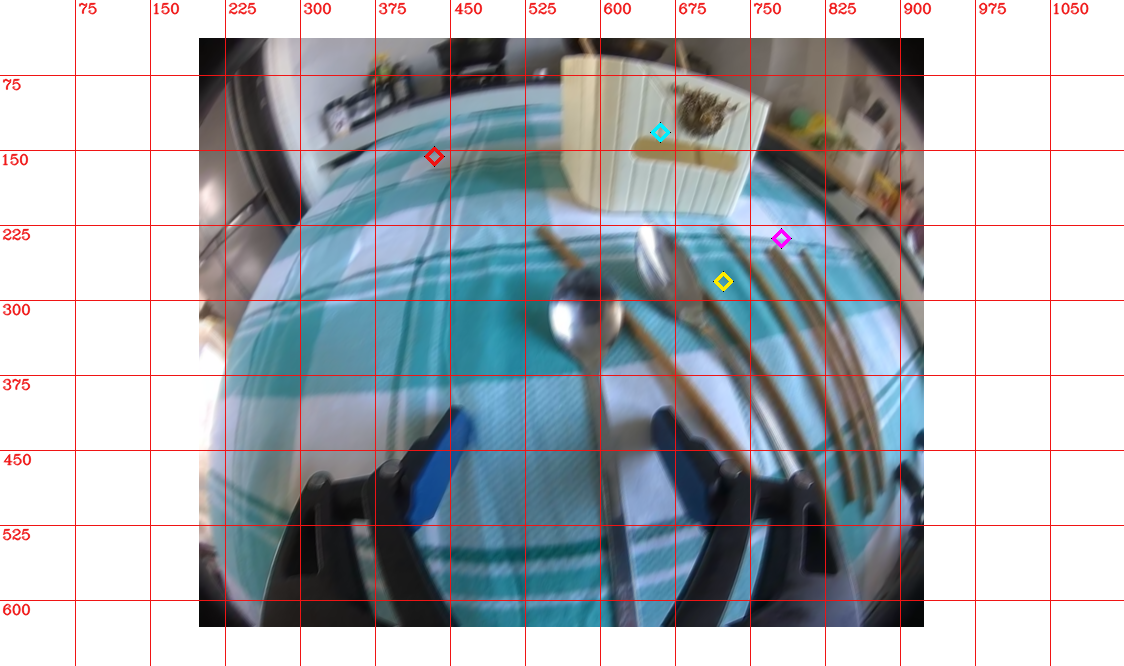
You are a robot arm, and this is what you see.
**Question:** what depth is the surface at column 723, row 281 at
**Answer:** 16.5 cm

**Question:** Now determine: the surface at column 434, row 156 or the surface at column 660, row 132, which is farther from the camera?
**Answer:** The surface at column 434, row 156

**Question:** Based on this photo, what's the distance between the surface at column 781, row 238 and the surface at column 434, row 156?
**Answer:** 43.3 cm

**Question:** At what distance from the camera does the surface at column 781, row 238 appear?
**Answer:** 20.3 cm

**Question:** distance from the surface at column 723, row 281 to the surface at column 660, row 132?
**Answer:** 11.3 cm

